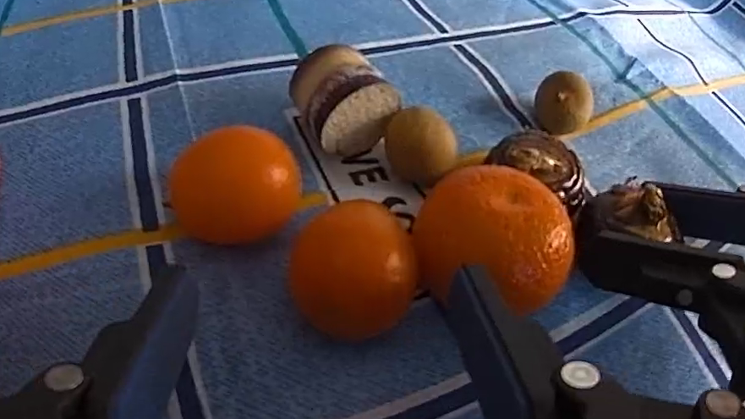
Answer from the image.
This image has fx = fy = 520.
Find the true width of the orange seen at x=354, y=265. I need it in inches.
approximately 1.3 inches
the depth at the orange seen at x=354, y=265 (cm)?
approximately 12.2 centimeters
